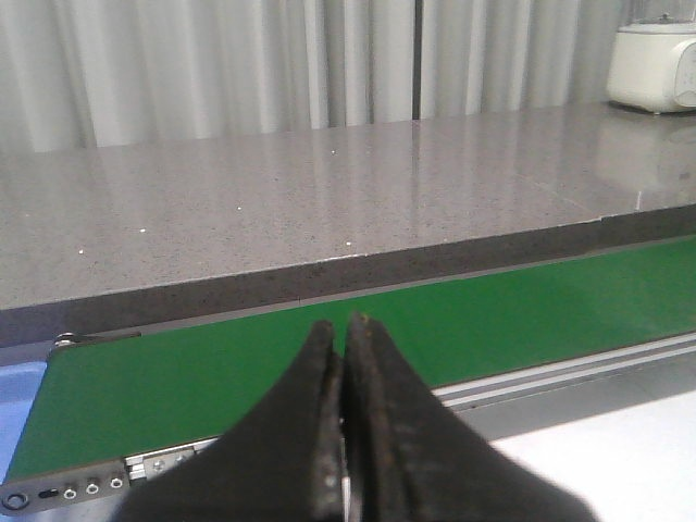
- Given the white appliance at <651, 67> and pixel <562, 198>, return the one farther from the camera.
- The white appliance at <651, 67>
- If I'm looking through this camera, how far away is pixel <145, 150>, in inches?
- ~41.8 in
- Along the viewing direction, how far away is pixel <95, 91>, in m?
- ~1.052 m
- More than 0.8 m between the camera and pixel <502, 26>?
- Yes
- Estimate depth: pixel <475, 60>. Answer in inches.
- ~49.3 in
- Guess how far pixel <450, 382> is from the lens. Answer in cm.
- ~42.0 cm
